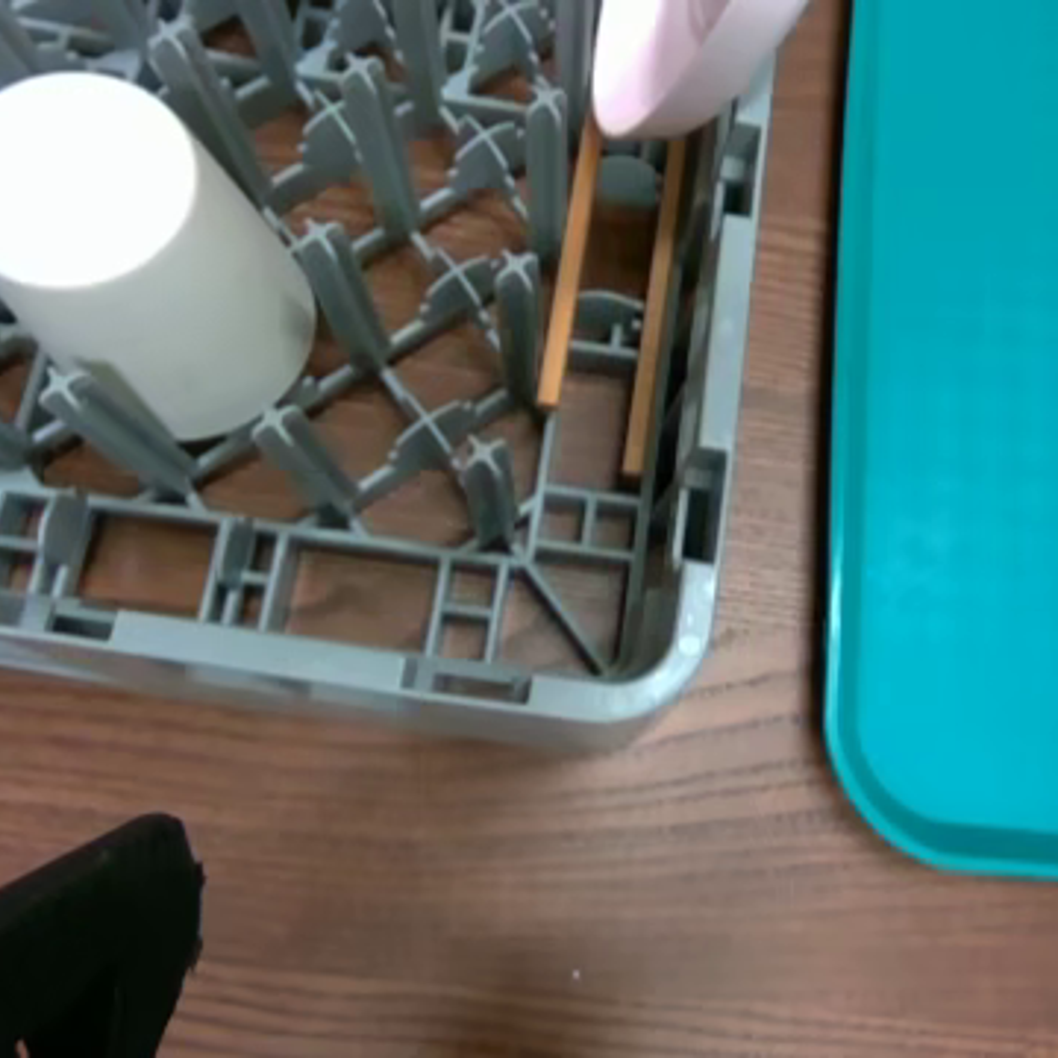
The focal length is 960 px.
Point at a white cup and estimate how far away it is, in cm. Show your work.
Location: (130, 254)
Edge pixels: (33, 331), (222, 172)
Size in pixels = sqrt((222 - 33)^2 + (331 - 172)^2) = 247 px
Real size: about 6.0 cm
Depth = focal length * real size / size in pixels = 960 * 6.0 / 247 = 23.3 cm
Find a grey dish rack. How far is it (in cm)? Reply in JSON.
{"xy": [233, 571], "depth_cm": 30.2}
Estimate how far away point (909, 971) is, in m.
0.312
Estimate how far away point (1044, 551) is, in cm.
34.8
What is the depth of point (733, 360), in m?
0.245
